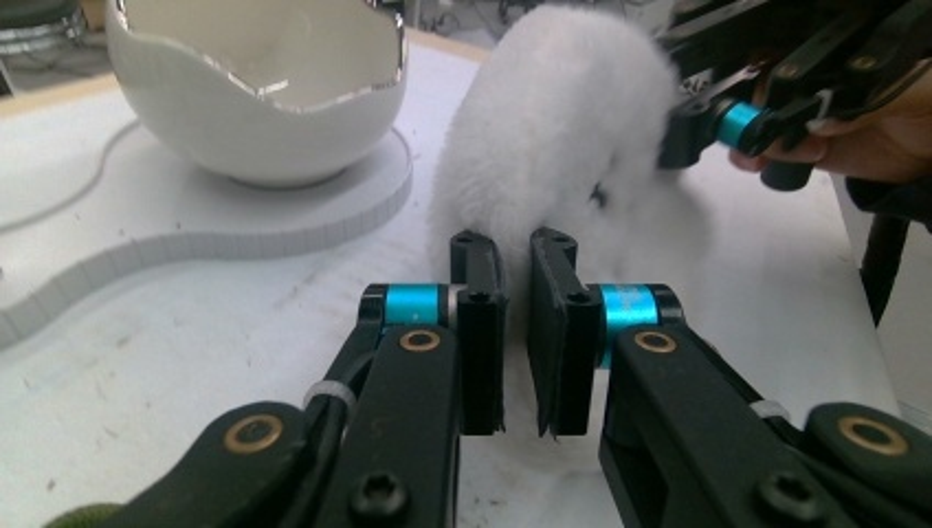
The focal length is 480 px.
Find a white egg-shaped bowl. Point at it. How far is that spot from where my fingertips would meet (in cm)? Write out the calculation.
Where the fingertips would meet: pixel (506, 295), depth ~ 11.4 cm
White egg-shaped bowl: pixel (295, 111), depth ~ 20.3 cm
Ahead = object depth - fingertip depth = 20.3 - 11.4 = 8.9 cm
Right of the fingertips ~ -8.2 cm
Down from the fingertips ~ -7.3 cm
Distance = sqrt(ahead**2 + right**2 + down**2) = sqrt(8.9**2 + (-8.2)**2 + (-7.3)**2) = 14.1 cm
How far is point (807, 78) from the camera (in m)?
0.17
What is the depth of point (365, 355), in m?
0.08
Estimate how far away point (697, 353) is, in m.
0.07
